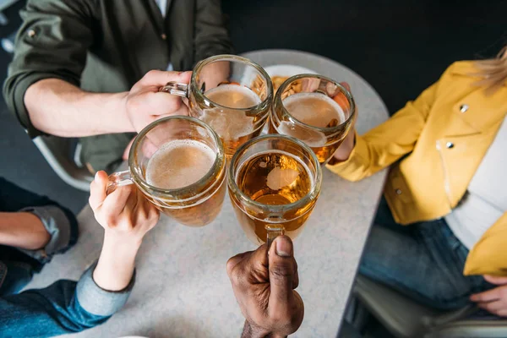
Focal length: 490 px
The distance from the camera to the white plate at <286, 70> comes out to 114.4 cm.
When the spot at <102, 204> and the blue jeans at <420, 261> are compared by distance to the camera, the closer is the spot at <102, 204>.
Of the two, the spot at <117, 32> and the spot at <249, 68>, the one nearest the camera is the spot at <249, 68>.
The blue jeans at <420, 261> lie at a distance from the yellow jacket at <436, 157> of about 28.1 cm.
